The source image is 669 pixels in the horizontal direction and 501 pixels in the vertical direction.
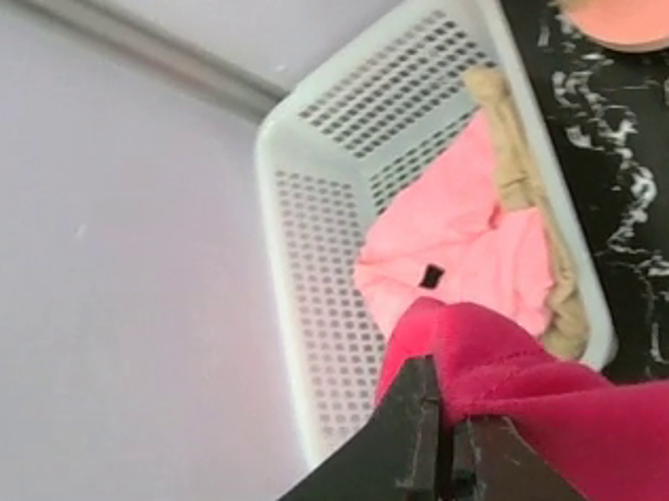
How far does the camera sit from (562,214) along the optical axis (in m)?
0.517

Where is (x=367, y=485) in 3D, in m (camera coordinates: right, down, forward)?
(0.003, 0.024, 0.085)

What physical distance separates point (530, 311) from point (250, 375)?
0.218m

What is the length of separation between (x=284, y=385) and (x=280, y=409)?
0.86 inches

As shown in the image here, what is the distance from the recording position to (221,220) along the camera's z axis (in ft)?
2.272

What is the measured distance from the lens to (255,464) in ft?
1.919

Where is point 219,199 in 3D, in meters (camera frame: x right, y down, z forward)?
(-0.092, -0.042, 0.703)

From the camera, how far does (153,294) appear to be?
602 millimetres

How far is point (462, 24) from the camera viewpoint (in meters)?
0.656

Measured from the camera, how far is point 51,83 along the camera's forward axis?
63.5 centimetres

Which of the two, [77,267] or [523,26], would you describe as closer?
[77,267]

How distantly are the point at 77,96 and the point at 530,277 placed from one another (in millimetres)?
362

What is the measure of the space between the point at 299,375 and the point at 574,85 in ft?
1.054

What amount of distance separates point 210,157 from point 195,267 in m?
0.121

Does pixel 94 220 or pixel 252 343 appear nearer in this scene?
pixel 94 220

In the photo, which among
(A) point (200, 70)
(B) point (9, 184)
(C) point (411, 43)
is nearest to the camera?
(B) point (9, 184)

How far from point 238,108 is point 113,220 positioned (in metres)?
0.211

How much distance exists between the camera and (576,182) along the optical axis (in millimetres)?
635

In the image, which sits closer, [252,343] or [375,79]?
[252,343]

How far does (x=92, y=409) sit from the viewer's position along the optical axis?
521 mm

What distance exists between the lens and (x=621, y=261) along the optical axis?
1.941 ft

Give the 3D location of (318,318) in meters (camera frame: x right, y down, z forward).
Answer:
(-0.011, 0.055, 0.685)

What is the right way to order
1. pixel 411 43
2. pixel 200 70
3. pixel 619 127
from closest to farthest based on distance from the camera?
pixel 619 127, pixel 411 43, pixel 200 70
